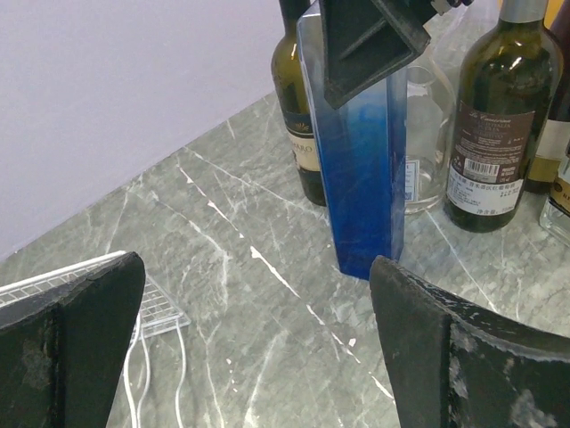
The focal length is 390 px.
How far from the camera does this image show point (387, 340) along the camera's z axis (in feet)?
0.418

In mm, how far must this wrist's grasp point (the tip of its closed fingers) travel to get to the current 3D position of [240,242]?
355

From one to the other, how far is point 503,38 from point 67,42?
0.507 m

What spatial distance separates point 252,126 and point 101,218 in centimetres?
28.9

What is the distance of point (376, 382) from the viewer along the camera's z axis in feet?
1.163

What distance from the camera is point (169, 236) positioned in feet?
1.754

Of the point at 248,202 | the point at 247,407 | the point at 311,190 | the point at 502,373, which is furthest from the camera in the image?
the point at 248,202

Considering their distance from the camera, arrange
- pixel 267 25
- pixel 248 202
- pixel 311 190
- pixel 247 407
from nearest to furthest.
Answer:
pixel 247 407
pixel 311 190
pixel 248 202
pixel 267 25

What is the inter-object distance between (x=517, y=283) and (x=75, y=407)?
1.340ft

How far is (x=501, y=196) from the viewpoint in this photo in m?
0.379

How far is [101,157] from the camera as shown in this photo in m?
0.599

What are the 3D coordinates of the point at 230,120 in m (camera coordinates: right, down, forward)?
(-0.099, -0.167, 0.688)

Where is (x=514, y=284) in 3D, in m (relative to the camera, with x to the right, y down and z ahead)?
(0.227, 0.070, 0.387)

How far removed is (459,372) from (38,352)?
8.9cm

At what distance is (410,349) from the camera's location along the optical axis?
0.108 meters

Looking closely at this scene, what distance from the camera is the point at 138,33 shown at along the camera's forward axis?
542mm

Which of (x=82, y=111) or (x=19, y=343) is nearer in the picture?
(x=19, y=343)

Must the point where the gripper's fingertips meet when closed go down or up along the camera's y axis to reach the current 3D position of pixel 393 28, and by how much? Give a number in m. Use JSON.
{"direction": "up", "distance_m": 0.119}

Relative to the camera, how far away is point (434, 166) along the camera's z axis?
427 mm

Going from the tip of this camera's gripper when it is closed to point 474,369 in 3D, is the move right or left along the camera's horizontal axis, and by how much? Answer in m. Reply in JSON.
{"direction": "right", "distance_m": 0.048}

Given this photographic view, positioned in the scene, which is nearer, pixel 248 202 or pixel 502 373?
pixel 502 373

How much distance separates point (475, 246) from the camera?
0.423 metres

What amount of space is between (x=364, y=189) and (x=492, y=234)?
0.198 meters

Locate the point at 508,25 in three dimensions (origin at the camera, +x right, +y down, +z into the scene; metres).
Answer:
(0.163, -0.138, 0.285)

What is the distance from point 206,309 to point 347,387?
180 mm

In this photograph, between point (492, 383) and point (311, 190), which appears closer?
point (492, 383)

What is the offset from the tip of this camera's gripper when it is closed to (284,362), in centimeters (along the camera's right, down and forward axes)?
(1.1, 13.0, 23.6)
